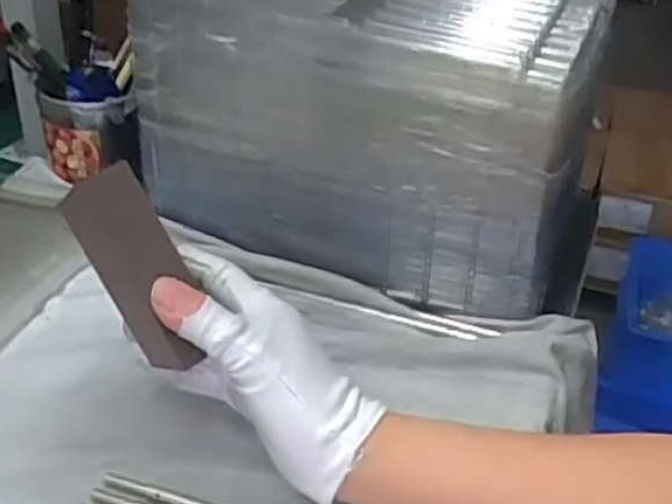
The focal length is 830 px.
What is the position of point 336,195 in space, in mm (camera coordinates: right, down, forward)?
(0, -35, 515)

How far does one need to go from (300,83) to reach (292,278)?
0.13 meters

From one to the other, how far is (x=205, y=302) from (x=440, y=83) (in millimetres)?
182

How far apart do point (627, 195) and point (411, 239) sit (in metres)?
1.30

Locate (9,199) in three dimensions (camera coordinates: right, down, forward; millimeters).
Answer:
(-227, -37, 593)

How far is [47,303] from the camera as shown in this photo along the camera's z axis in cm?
53.8

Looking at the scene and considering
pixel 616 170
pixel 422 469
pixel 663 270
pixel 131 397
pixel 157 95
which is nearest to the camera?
pixel 422 469

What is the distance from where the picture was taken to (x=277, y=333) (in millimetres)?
388

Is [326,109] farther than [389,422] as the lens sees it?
Yes

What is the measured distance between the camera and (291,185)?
1.719ft

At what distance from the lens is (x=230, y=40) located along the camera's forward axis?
0.49m

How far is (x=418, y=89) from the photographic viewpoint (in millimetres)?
460

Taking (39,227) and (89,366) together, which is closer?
(89,366)

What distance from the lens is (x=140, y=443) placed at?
441 mm

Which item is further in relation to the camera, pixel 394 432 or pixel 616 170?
pixel 616 170

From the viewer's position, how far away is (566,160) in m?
0.47

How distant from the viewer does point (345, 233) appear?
53.5cm

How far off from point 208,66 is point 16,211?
182mm

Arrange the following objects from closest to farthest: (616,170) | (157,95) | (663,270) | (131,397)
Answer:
(131,397), (157,95), (663,270), (616,170)

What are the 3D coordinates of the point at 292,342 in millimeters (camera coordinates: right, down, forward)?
(-20, 42, 389)

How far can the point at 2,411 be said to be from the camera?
46.3 cm

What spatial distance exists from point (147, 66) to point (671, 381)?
103.6cm

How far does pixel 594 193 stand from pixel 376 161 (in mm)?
1265
